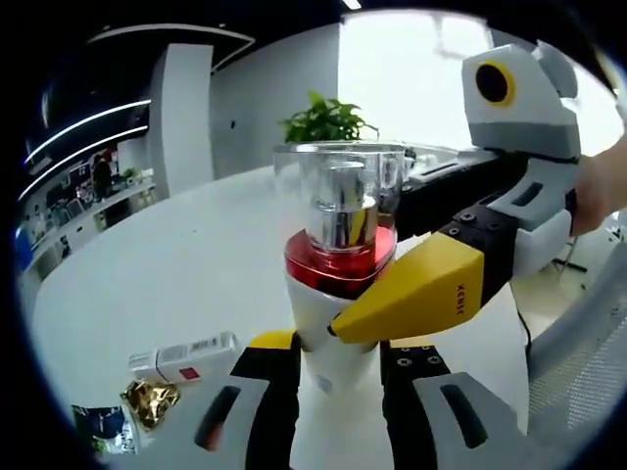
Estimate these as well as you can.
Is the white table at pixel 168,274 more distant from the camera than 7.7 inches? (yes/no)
yes
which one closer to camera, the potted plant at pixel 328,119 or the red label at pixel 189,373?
red label
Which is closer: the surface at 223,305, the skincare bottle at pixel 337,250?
skincare bottle at pixel 337,250
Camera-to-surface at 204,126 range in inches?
76.5
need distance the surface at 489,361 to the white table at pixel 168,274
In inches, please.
17.4
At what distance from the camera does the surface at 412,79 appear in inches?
58.5
